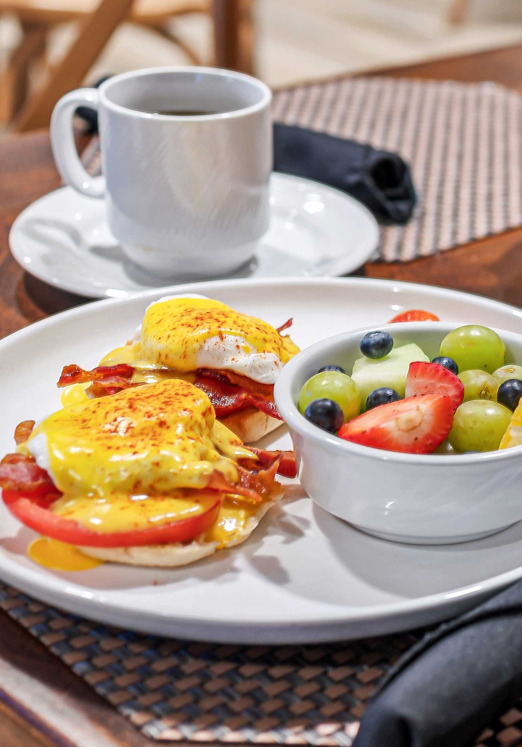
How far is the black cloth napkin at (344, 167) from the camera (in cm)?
91.2
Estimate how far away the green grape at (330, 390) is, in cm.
64.9
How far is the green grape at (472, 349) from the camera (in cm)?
67.1
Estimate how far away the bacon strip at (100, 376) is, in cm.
68.7
